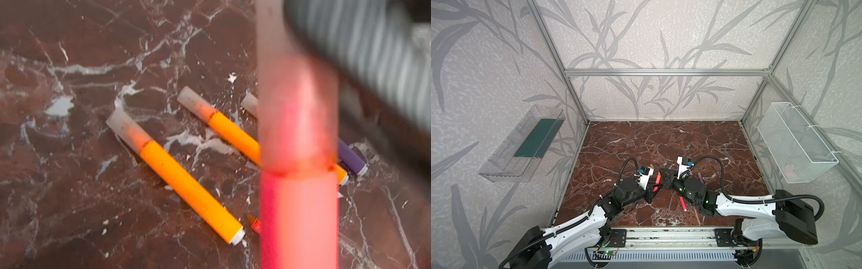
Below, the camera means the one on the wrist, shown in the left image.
(1) Distance, the red-pink pen at (299, 262) to pixel (64, 177)?
[1] 5 inches
[2] 9 inches
[3] 2 inches
[4] 1 inch
Solution: 2
(2) Let me know the depth of pixel (75, 209).
[1] 10 inches
[2] 7 inches
Solution: 1
(3) Report the depth difference of pixel (148, 140) with respect to the red-pink pen at (299, 262).
[1] 5 inches
[2] 13 inches
[3] 8 inches
Solution: 3
